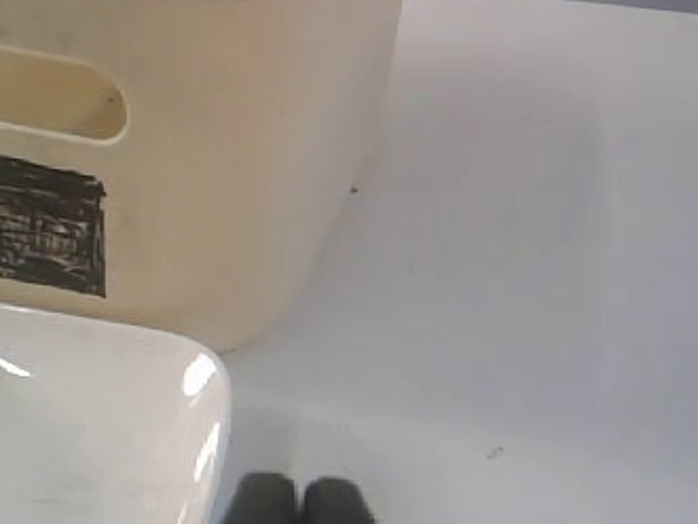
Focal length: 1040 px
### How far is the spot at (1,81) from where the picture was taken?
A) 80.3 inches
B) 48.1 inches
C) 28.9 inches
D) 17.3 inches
D) 17.3 inches

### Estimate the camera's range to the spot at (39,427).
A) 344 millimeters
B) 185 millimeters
A) 344 millimeters

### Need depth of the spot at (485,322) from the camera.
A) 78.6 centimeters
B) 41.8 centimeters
B) 41.8 centimeters

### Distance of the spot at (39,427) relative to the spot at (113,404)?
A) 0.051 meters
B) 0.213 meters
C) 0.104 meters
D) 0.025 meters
D) 0.025 meters

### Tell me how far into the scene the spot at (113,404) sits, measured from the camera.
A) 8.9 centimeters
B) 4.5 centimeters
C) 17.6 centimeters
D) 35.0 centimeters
D) 35.0 centimeters

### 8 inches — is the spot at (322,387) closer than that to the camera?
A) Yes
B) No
B) No

